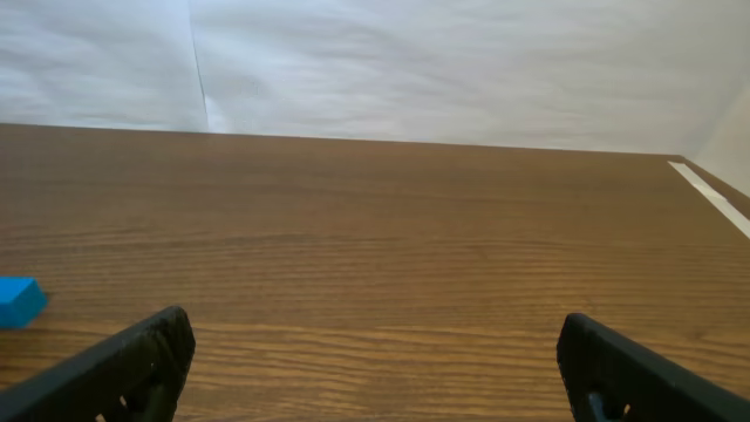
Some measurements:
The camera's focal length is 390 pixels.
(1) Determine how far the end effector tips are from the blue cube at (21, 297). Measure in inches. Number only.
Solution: 12.7
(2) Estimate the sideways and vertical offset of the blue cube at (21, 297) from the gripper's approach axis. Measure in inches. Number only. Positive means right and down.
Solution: -10.4, 4.5
